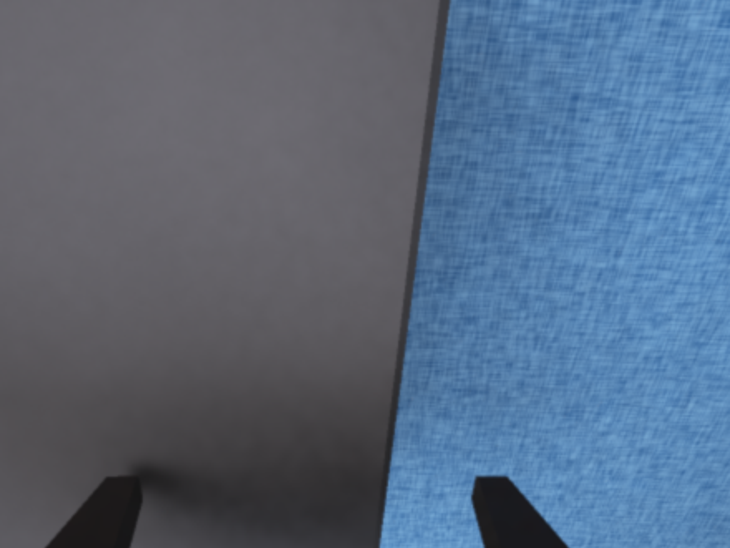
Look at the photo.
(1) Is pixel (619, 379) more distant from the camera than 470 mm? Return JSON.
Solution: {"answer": true}
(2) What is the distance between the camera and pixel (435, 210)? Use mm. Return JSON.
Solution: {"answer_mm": 790}
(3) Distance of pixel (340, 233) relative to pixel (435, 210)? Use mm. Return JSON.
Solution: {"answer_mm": 702}
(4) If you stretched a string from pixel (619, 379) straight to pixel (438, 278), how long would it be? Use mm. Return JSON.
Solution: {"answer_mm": 366}
